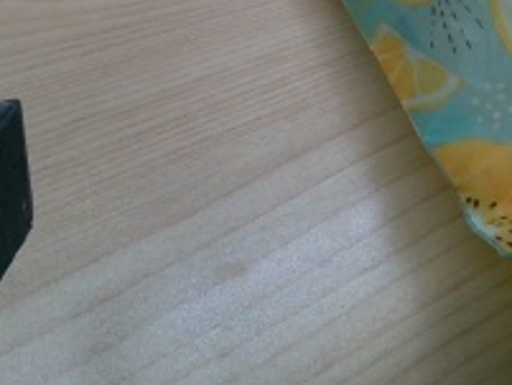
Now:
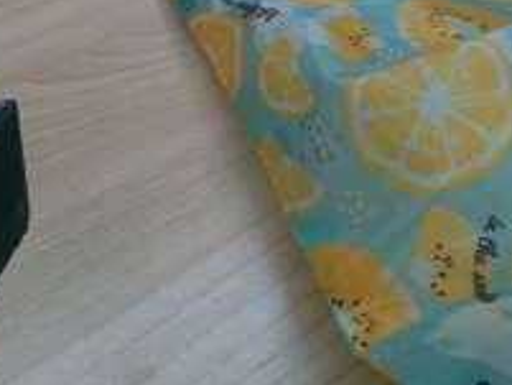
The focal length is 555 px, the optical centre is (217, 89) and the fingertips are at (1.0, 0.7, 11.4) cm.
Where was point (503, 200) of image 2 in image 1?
out of view
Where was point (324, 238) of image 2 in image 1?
[456, 134]
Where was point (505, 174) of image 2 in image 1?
out of view
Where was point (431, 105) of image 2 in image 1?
out of view
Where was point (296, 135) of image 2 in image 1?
[424, 23]
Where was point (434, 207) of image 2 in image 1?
out of view
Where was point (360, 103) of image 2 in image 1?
out of view
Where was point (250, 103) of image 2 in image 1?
out of view
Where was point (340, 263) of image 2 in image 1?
[476, 160]
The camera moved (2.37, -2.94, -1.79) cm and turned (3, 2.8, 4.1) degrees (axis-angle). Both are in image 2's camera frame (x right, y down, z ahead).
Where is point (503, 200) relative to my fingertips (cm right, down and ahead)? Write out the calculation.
In image 1: out of view, so can't triangulate
Estimated depth ≈ 15.2 cm
Right of the camera = (x − centre x) × depth ÷ focal length = (503 − 217) × 15.2 ÷ 555 = 7.8 cm
Down from the camera = (y − centre y) × depth ÷ focal length = (200 − 89) × 15.2 ÷ 555 = 3.0 cm
Offset = (right, down, depth) − fingertips = (7.8, 3.0, 15.2) − (1.0, 0.7, 11.4) = (6.8, 2.3, 3.8) cm
Between the fingers? no
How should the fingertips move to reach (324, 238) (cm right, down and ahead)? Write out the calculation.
In image 1: (456, 134)
Lens distortion: small
With the camera's turn undone = (456, 134) rotated by (-3, -2.8, -4.1) degrees = (429, 146)
Parallax in x = 429 − 324 = 105 px
Pixels from centre = 429 − 217 = 212 px
Depth = (focal length × move right − pixels from centre × move ahead) ÷ parallax = (555 × 2.37 − 212 × (-1.79)) ÷ 105 = (1315.35 − (-379.48)) ÷ 105 = 1694.83 ÷ 105 = 16.1 cm
Right of the camera = (x − centre x) × depth ÷ focal length = (324 − 217) × 16.1 ÷ 555 = 3.1 cm
Down from the camera = (y − centre y) × depth ÷ focal length = (238 − 89) × 16.1 ÷ 555 = 4.3 cm
Offset = (right, down, depth) − fingertips = (3.1, 4.3, 16.1) − (1.0, 0.7, 11.4) = (2.1, 3.6, 4.7) cm
Between the fingers? no
